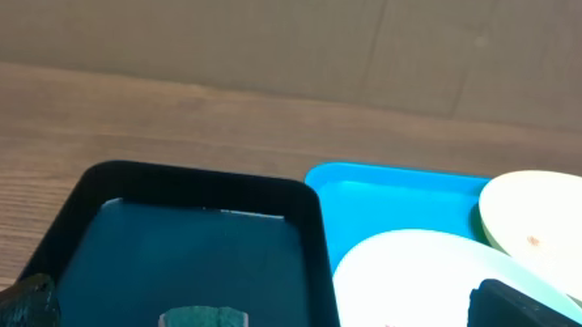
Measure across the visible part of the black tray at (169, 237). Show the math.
Actual size ≈ 19.1 cm
Edge pixels: (24, 271), (330, 271)
Size in the image = 330 - 24 = 306 px
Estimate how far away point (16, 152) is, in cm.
40.9
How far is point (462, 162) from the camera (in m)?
0.51
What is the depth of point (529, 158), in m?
0.54
